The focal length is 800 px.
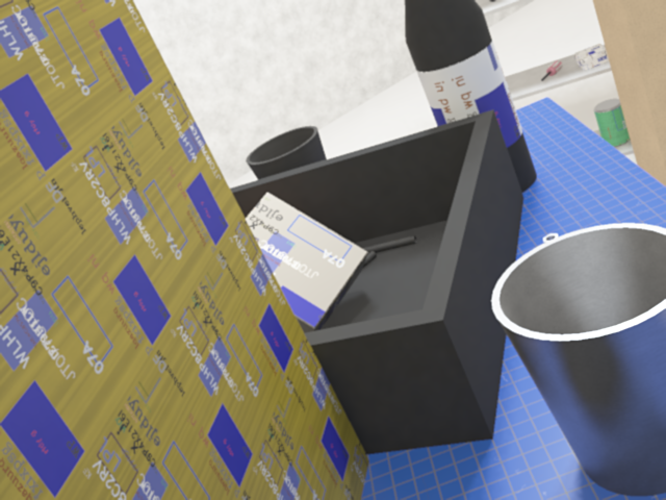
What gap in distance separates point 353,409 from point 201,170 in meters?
0.155

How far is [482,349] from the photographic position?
1.372 feet

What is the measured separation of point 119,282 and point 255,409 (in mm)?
91

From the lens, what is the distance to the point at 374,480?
410 millimetres

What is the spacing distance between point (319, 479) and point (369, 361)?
6.3cm

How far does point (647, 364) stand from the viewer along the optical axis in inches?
11.56

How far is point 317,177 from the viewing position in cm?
63.6

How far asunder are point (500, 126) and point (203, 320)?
1.177ft

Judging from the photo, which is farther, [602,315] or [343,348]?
[343,348]

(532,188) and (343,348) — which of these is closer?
(343,348)

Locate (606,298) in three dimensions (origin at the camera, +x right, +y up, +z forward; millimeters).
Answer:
(122, -22, 359)

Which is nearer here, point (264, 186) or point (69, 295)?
point (69, 295)

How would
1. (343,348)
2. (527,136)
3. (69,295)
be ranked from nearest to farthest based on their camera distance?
1. (69,295)
2. (343,348)
3. (527,136)

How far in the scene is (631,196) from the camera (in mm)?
550

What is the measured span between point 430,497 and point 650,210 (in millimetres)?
257

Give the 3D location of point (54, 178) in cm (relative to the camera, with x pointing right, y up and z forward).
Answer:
(-8.6, 2.2, 24.9)

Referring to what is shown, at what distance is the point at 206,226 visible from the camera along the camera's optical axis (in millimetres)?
328

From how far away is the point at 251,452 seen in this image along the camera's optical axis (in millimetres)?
315

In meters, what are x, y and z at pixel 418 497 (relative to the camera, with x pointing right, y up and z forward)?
(0.041, -0.119, 0.387)

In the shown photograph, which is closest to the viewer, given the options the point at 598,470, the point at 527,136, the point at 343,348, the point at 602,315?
the point at 598,470

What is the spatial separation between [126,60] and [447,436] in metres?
0.239

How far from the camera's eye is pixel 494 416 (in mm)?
412

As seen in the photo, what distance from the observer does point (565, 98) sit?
2596 millimetres
